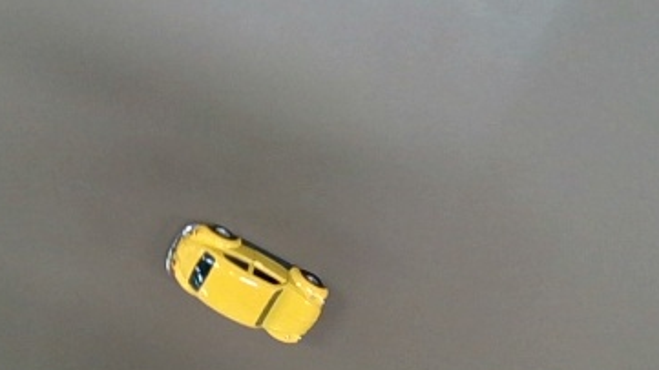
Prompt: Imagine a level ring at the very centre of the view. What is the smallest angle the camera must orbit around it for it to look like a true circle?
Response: 17 deg

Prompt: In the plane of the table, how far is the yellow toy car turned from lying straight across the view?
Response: 33 deg

